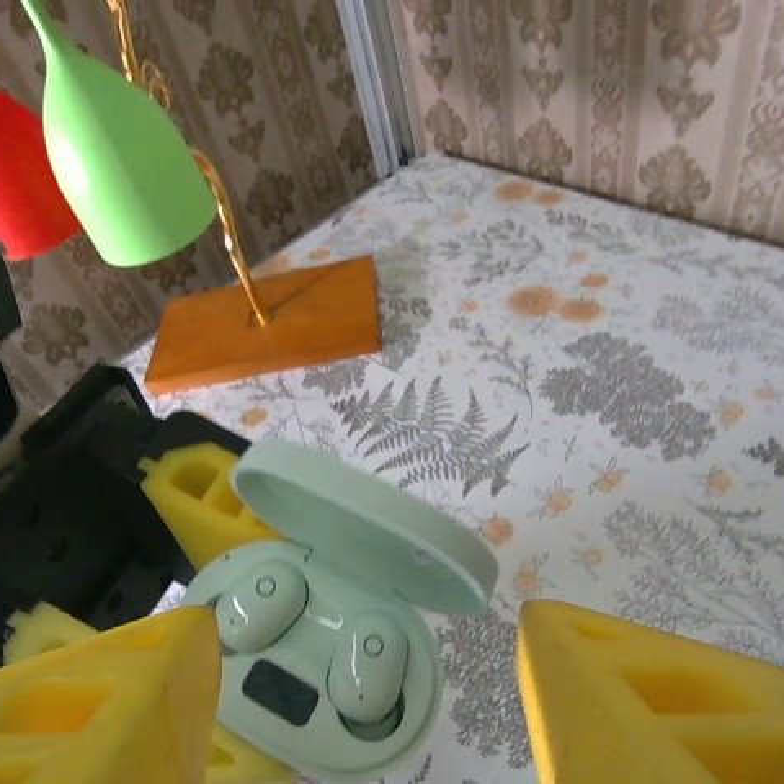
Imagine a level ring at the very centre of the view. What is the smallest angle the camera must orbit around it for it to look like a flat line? 45°
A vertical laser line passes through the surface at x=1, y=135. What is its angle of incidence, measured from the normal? 70°
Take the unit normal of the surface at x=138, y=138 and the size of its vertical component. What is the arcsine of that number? 19°
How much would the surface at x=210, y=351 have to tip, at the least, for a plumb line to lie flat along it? 89°
